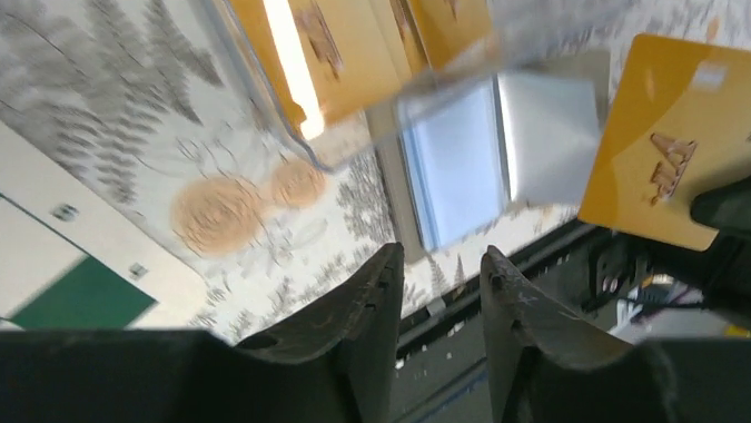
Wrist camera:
What is the distance between the camera and the card at pixel (708, 98)?
Options: 25.5 cm | 16.2 cm
16.2 cm
My fingers vs the card at pixel (708, 98): how far apart, left to right?
Options: left 9.2 cm | right 9.2 cm
right 9.2 cm
